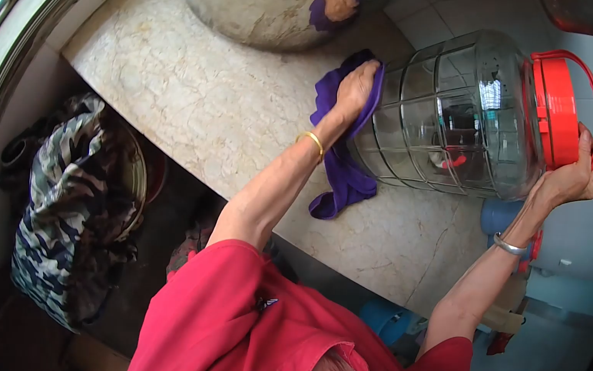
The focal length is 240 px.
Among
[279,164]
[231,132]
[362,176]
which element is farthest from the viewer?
[362,176]

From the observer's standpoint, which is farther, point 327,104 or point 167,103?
point 327,104

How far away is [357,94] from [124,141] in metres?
0.481

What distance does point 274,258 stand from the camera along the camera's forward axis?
1.395 ft

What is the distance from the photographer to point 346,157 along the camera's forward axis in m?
0.430

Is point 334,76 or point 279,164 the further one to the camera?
point 334,76

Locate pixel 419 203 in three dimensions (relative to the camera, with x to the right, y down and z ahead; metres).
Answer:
(0.323, 0.048, 0.563)

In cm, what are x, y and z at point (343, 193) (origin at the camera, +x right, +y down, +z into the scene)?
(8.8, 1.5, 43.8)

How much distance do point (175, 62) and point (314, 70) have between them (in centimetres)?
25.7

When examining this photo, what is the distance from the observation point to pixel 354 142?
16.30 inches

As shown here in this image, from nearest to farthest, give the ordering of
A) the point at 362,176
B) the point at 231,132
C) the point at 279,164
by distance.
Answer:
the point at 279,164, the point at 231,132, the point at 362,176

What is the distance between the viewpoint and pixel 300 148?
317mm

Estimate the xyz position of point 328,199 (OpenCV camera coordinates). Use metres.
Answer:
(0.058, 0.026, 0.431)

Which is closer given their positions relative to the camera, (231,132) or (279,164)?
(279,164)

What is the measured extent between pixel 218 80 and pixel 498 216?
3.370ft

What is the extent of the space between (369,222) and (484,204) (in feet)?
2.052

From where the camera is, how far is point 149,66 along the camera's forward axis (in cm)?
30.3

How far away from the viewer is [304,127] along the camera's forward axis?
1.376 ft

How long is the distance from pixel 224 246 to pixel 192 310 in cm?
8.3

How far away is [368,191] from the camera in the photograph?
458 millimetres

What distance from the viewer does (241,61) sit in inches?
14.27

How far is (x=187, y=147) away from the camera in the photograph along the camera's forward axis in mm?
346

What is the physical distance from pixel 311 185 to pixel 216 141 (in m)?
0.187
